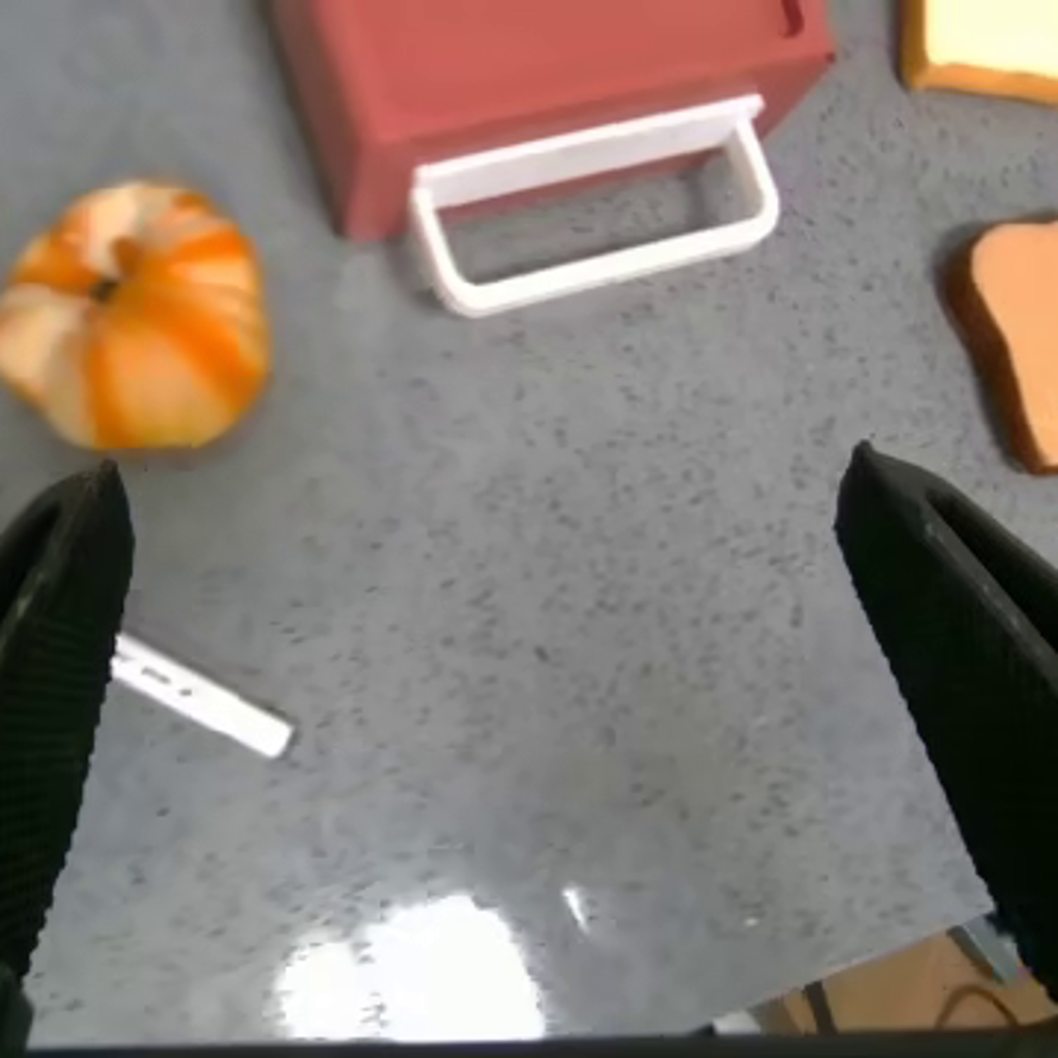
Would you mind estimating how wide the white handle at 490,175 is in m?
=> 0.057
